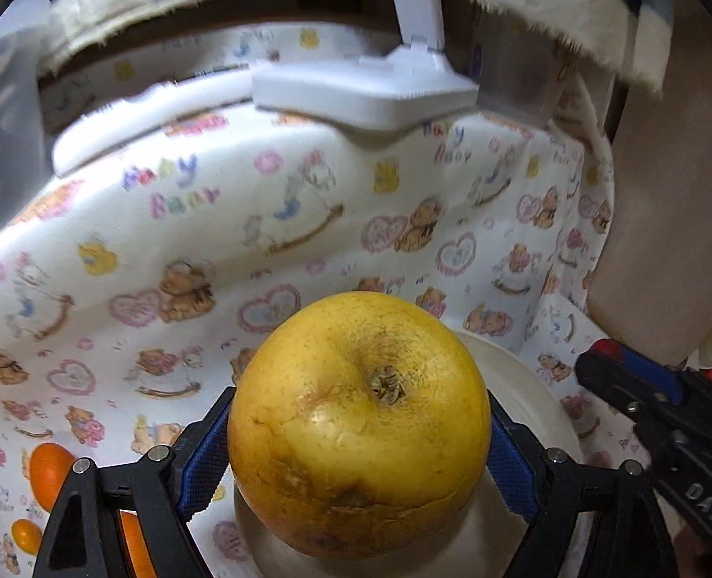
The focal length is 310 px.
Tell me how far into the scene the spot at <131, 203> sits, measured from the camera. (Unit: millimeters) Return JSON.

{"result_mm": 87}

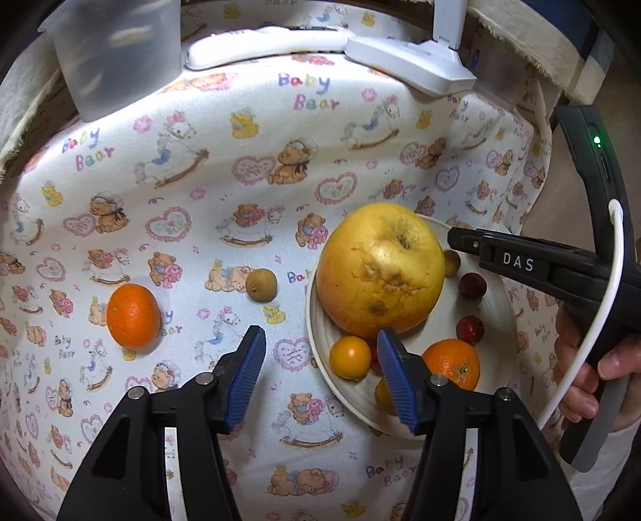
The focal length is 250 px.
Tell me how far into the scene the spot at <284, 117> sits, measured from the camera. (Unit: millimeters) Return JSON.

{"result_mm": 120}

